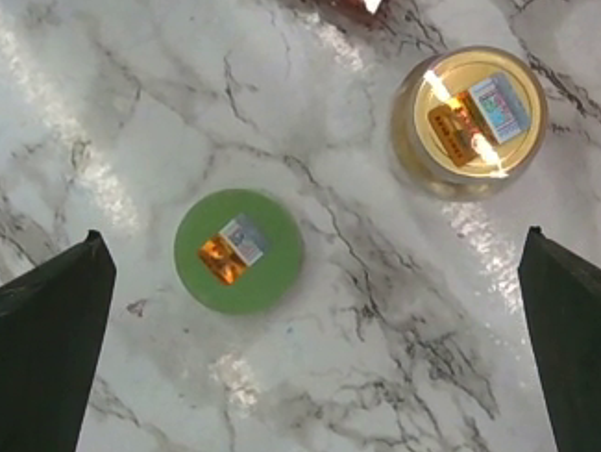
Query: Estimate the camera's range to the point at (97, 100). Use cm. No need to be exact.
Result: 31
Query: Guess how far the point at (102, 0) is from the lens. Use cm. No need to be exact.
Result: 31
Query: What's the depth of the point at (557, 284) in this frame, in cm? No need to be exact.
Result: 12
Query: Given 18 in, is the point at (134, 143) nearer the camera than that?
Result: Yes
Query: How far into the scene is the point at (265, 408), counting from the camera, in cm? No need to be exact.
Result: 31
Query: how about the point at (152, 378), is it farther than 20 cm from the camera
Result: Yes
